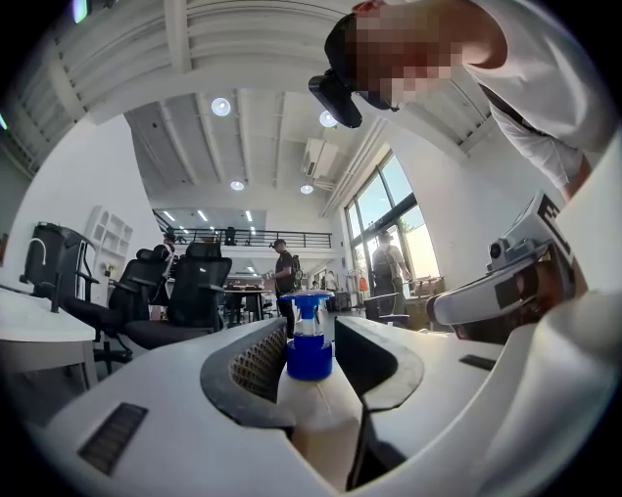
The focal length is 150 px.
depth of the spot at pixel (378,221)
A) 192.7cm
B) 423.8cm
B

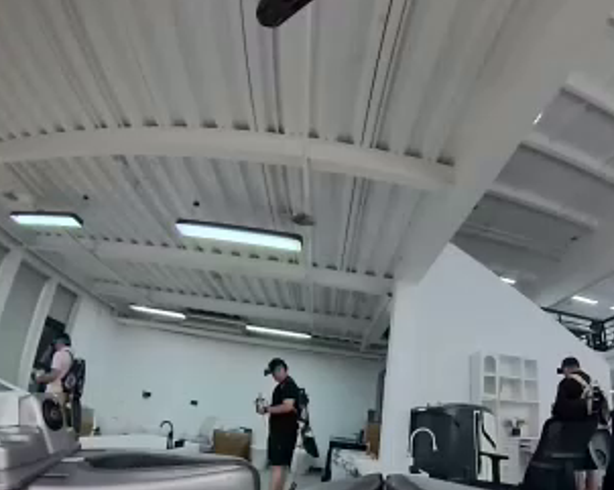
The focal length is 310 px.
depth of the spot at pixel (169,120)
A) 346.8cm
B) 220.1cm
B

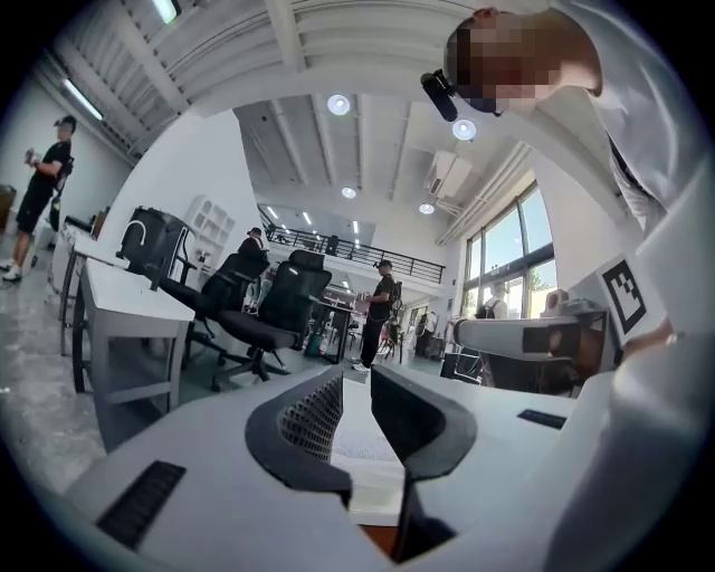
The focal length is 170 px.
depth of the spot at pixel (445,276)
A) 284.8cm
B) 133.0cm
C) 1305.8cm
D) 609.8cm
D

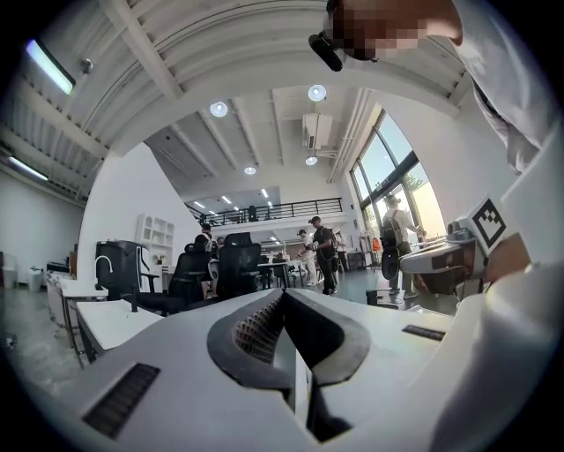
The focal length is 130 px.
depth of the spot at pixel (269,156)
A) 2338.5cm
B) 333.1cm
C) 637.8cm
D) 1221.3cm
C

